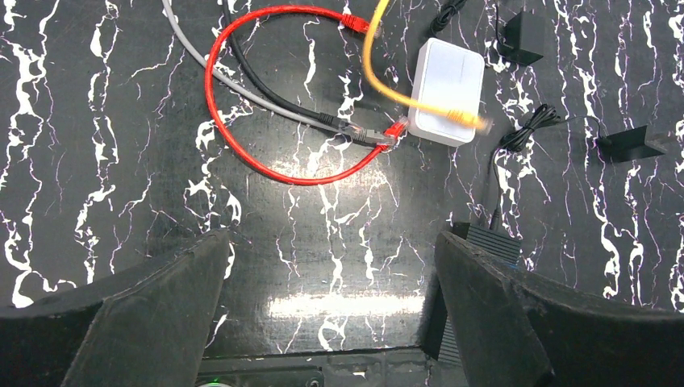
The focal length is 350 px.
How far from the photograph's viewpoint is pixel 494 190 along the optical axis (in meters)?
0.39

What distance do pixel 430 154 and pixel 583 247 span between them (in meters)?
0.23

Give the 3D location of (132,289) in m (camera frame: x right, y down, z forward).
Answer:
(-0.049, 0.022, 0.083)

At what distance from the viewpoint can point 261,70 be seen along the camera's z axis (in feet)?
1.14

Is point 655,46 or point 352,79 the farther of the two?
point 655,46

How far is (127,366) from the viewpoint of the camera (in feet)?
0.26

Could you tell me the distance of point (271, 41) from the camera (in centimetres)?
35.3

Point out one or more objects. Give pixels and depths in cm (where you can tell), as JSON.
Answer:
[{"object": "white-grey box", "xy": [445, 90], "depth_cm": 36.6}, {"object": "red cable", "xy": [242, 153]}, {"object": "plug", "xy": [474, 121], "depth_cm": 37.0}]

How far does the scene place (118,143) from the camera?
31.2 centimetres

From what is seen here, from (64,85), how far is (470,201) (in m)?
0.41

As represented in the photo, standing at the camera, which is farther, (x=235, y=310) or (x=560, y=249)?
(x=560, y=249)

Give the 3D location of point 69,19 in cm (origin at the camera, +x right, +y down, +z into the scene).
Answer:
(-24.1, -16.1, 31.2)

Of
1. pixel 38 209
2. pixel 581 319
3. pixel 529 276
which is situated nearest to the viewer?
pixel 581 319

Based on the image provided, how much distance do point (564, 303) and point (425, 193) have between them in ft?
1.01

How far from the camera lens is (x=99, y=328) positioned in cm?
6.9

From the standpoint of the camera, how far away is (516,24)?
0.40 metres

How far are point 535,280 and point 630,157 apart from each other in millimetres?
460

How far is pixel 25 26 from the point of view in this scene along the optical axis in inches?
11.97
